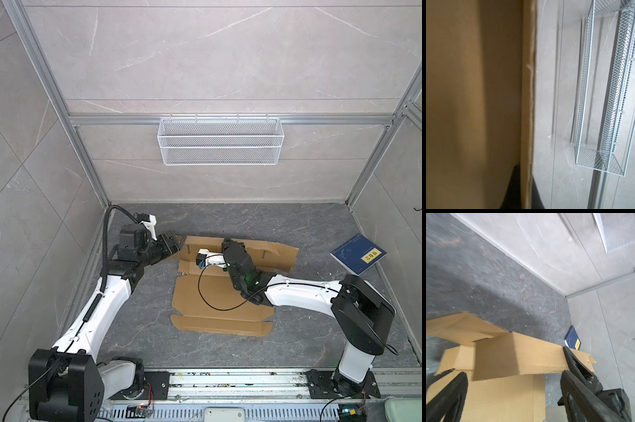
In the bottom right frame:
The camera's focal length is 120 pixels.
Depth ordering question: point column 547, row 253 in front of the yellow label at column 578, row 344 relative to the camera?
yes

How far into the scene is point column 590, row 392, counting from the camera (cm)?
Maybe 7.4 centimetres.

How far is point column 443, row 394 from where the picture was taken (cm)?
Roughly 6.8 centimetres from the viewpoint.

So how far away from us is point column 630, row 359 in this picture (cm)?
It's roughly 70.6 centimetres from the lens.

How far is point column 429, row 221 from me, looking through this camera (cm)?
Depth: 24.8 centimetres.

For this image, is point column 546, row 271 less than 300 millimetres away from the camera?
no

